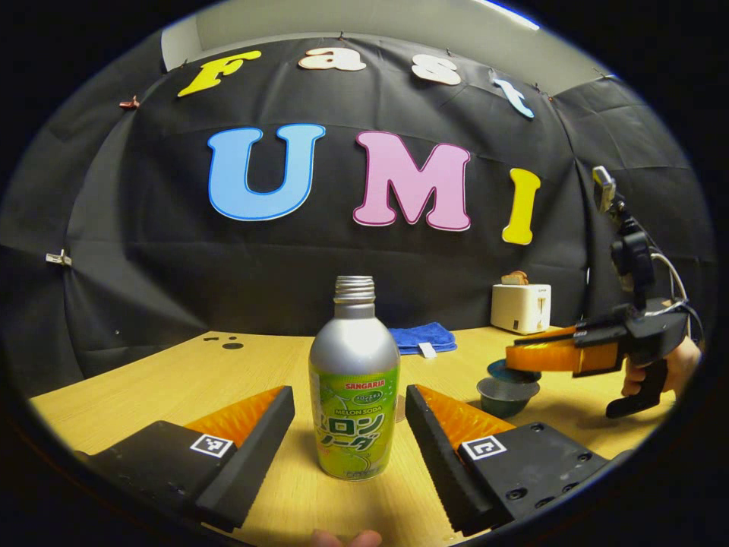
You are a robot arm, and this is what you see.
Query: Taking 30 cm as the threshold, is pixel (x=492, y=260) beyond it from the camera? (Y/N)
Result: Y
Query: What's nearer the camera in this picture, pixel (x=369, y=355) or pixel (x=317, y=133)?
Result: pixel (x=369, y=355)
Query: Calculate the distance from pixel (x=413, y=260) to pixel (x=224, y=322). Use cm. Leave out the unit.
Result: 48.1
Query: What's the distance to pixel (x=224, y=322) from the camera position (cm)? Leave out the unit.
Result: 50.6
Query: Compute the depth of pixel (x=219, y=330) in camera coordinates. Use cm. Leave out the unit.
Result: 51.0
